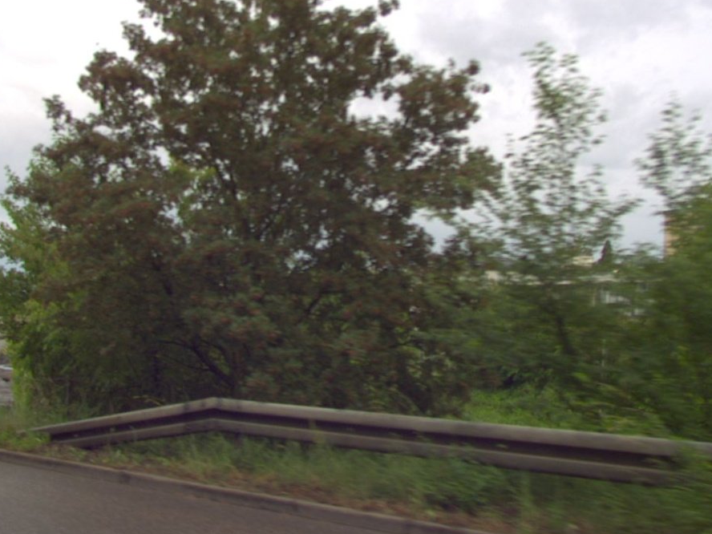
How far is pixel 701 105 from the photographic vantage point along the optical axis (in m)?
6.67

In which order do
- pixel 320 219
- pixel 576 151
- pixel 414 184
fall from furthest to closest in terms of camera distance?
pixel 320 219, pixel 414 184, pixel 576 151

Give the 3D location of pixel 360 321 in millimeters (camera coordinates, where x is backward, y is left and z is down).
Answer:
(-10506, -35, 701)

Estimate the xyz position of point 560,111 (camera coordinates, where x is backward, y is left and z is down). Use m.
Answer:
(-6.96, -1.64, -1.23)

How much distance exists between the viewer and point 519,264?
817 cm

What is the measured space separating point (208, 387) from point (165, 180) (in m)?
3.97

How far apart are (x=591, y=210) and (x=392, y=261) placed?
3.69 meters

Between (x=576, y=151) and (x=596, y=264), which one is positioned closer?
(x=596, y=264)

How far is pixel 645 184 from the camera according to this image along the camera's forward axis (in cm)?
687

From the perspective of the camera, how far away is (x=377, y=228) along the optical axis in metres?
9.11

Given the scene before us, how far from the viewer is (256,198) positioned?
11205 millimetres

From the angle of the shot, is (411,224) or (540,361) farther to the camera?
(411,224)

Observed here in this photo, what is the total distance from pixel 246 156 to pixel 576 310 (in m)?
4.81

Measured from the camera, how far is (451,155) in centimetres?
1003

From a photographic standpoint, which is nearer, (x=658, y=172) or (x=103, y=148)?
(x=658, y=172)

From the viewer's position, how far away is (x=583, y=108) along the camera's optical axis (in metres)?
6.89

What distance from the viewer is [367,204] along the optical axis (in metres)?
10.1

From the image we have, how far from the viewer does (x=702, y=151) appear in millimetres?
6679

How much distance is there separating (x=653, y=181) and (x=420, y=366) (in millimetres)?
4202

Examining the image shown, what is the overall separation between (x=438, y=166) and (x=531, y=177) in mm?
2553

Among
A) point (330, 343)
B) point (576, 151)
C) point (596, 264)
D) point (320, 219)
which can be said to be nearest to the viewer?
point (596, 264)

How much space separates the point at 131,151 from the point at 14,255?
29.0 ft

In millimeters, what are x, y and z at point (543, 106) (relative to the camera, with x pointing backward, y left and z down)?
(-7054, -1526, -1295)
